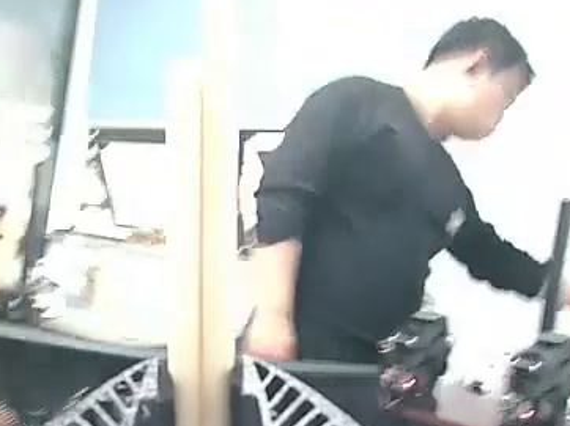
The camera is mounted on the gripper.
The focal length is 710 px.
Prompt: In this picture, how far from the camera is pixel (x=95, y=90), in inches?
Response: 106.8

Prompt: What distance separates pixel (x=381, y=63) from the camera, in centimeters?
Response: 211.1

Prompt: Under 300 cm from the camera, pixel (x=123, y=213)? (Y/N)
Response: Y.

